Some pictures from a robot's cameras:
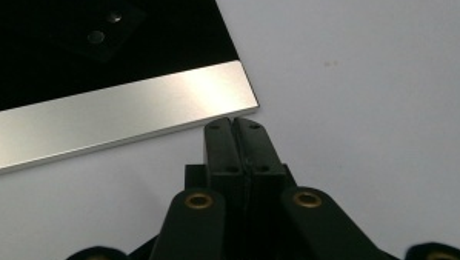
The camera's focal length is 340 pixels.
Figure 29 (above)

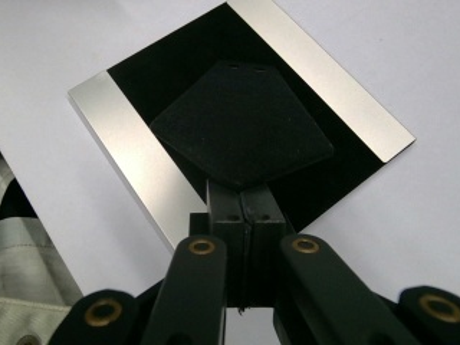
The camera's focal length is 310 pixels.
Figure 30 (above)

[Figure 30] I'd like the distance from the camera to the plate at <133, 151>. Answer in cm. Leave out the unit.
19.2
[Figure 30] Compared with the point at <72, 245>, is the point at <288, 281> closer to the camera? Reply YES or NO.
YES
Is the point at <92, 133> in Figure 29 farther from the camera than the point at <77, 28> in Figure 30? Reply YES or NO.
NO
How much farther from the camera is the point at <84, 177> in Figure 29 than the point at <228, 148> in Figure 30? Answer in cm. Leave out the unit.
5.1
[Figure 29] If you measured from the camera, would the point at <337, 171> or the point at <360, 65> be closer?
point at <337, 171>
